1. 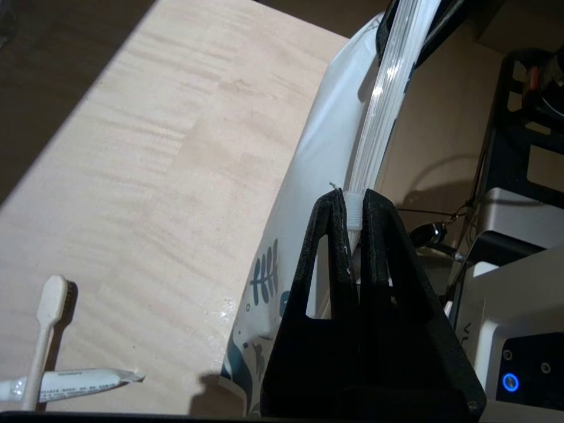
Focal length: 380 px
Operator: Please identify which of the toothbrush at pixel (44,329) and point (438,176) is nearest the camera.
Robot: The toothbrush at pixel (44,329)
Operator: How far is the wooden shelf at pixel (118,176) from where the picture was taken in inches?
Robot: 10.3 in
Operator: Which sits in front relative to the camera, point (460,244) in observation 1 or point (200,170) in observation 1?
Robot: Point (200,170) in observation 1
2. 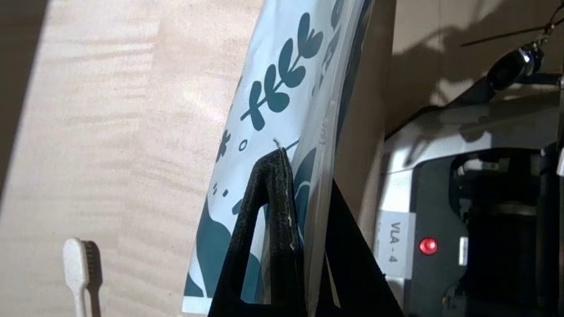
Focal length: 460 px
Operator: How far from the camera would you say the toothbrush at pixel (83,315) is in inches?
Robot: 8.4 in
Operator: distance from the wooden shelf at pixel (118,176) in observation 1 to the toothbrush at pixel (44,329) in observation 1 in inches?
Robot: 3.9 in
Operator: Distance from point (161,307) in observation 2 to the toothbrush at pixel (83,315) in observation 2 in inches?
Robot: 1.5 in
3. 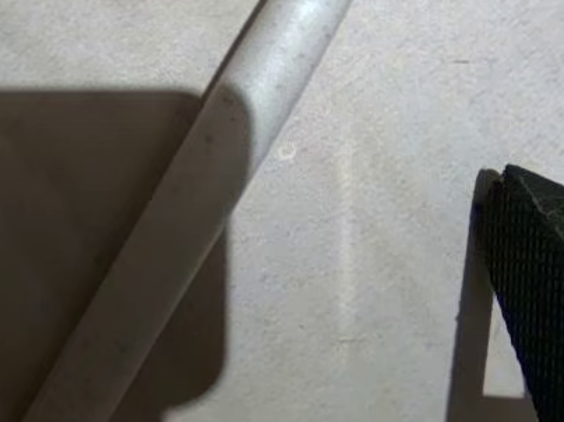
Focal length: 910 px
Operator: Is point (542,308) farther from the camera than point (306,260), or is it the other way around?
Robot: Point (306,260)
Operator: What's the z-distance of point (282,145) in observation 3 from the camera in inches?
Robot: 5.1 in
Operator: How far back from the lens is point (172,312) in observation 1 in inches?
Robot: 9.2 in
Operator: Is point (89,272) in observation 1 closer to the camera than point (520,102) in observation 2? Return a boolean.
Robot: True
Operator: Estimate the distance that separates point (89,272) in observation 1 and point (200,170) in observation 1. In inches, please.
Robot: 3.6 in
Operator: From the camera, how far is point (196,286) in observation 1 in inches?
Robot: 9.5 in
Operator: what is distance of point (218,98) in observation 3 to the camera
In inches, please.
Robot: 4.8 in
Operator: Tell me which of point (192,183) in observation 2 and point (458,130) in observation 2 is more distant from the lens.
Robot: Point (458,130) in observation 2
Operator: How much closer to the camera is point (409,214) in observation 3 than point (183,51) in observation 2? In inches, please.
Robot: 5.0 in
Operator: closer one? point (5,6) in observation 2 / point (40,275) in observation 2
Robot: Point (40,275) in observation 2
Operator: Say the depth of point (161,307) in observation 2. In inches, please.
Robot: 8.9 in
